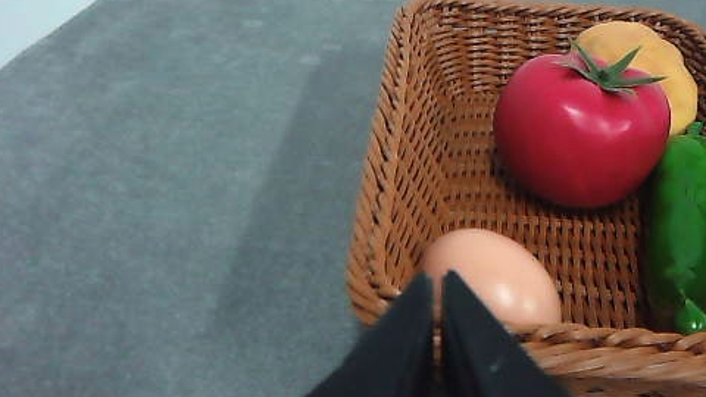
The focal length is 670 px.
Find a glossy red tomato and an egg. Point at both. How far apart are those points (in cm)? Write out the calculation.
Glossy red tomato: pixel (583, 131), depth ~ 29.5 cm
Egg: pixel (493, 275), depth ~ 23.8 cm
Offset across the image ~ 6.8 cm
Depth offset = 29.5 - 23.8 = 5.7 cm
Distance = sqrt(offset across the image**2 + depth offset**2) = sqrt(6.8**2 + 5.7**2) = 8.9 cm
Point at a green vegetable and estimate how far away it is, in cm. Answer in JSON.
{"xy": [683, 219], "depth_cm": 29.5}
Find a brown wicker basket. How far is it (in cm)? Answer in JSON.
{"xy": [397, 147], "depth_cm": 28.2}
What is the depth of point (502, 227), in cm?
32.2
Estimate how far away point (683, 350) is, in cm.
19.8
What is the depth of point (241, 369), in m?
0.254
